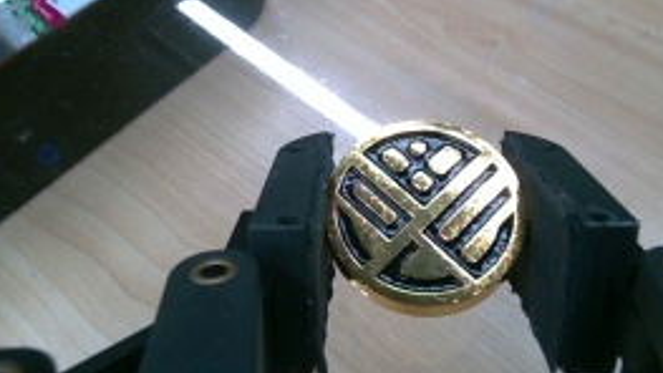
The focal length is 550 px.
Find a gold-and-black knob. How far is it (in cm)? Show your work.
Location: (429, 218)
Endpoints: (332, 203), (523, 225)
Apparent size = √((523 - 332)² + (225 - 203)²) = 192 px
Real size ≈ 2.9 cm
Depth = focal length × real size / apparent size = 550 × 2.9 / 192 = 8.3 cm
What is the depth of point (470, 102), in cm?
25.3
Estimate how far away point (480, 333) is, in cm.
19.6
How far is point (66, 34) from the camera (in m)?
0.205
